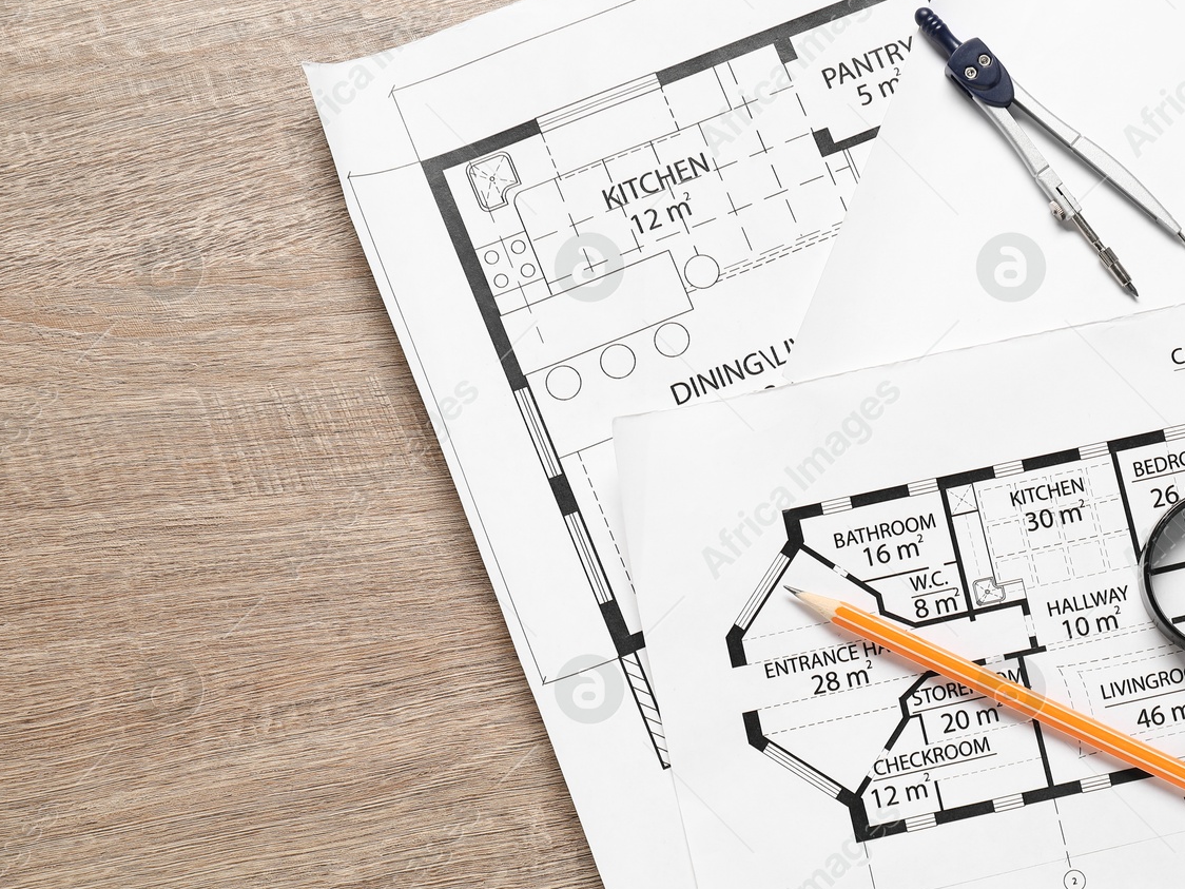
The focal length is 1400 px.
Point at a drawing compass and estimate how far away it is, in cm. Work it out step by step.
Pixel: (1011, 97)
Edges: (919, 10), (1183, 243)
Apparent size = √((1183 − 919)² + (243 − 10)²) = 352 px
Physical size ≈ 11.0 cm
Depth = focal length × physical size ÷ apparent size = 1400 × 11.0 ÷ 352 = 43.8 cm
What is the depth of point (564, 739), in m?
0.43
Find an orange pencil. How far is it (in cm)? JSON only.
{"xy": [1073, 721], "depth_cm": 41.8}
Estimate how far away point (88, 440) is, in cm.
44.1
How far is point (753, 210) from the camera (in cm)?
44.2
